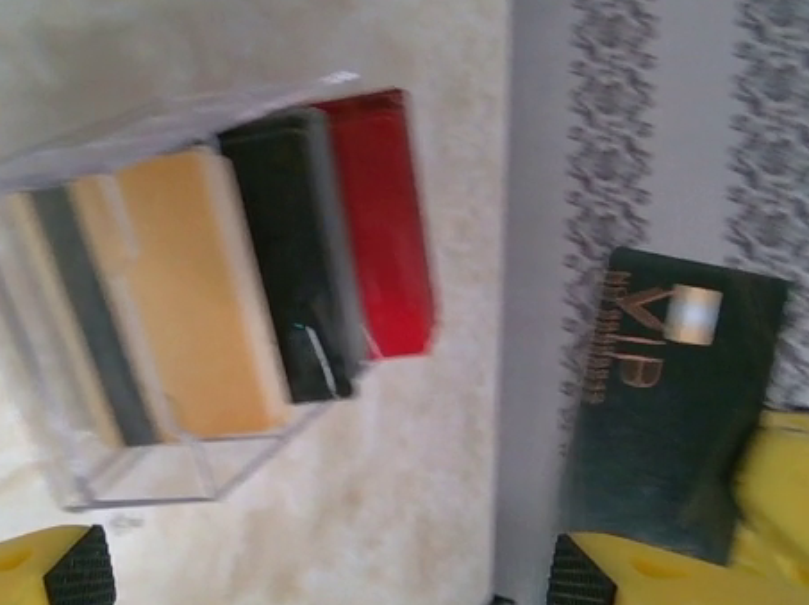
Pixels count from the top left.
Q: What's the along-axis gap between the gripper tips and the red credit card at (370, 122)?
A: Roughly 5.9 in ahead of the tips.
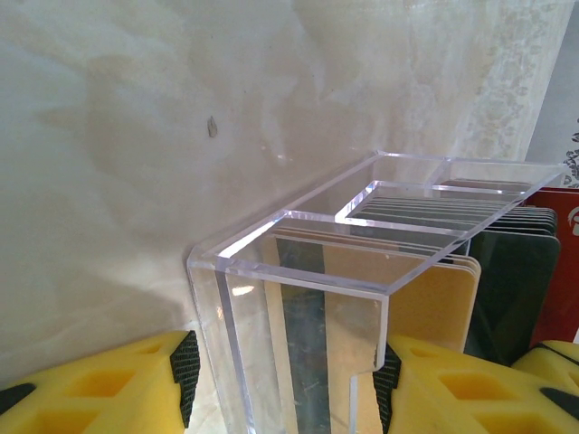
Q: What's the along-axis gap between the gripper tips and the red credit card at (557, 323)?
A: Roughly 1.0 in ahead of the tips.
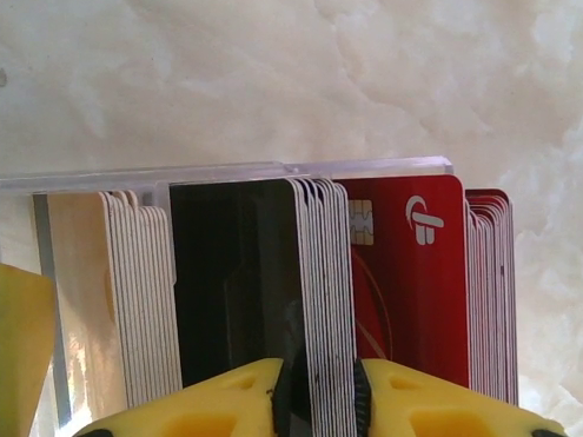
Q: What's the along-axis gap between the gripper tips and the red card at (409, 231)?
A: Roughly 0.6 in ahead of the tips.
